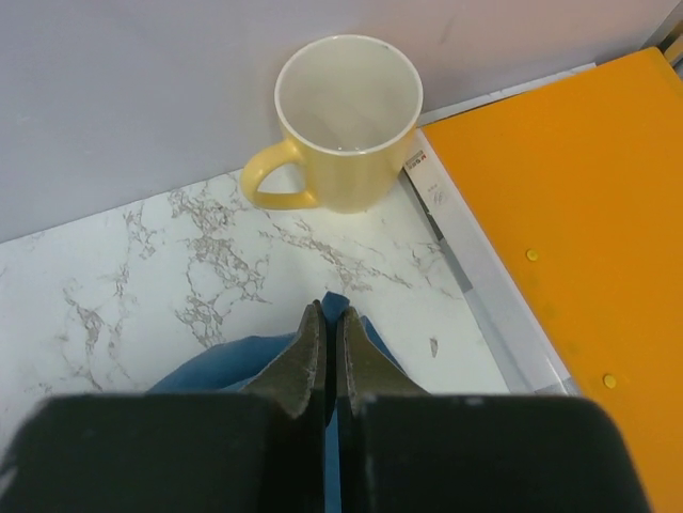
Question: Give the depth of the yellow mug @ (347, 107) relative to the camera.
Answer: 27.8 cm

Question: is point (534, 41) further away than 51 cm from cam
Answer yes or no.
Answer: no

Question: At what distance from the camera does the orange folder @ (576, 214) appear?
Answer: 28.2 cm

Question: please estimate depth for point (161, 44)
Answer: 20.7 cm

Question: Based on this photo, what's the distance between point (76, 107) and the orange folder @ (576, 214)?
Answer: 31.4 cm

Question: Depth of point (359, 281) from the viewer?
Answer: 29.9 cm

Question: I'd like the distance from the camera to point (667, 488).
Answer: 22.7 cm

